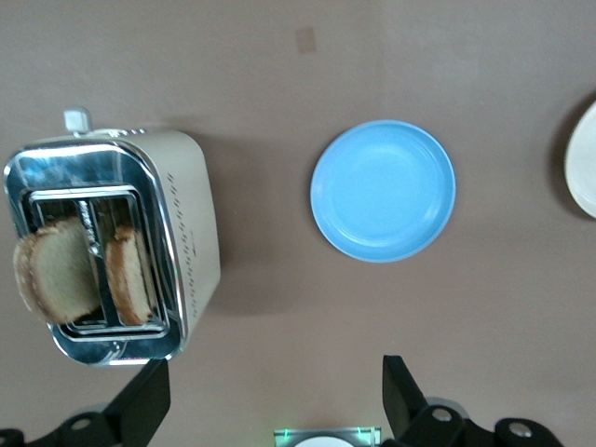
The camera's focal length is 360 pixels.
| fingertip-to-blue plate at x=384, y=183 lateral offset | Right 5.0 inches |
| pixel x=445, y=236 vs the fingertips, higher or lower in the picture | Higher |
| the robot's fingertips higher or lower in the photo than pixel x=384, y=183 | Lower |
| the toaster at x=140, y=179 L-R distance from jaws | Left 5.5 inches |
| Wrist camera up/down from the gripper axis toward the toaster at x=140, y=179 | Up |
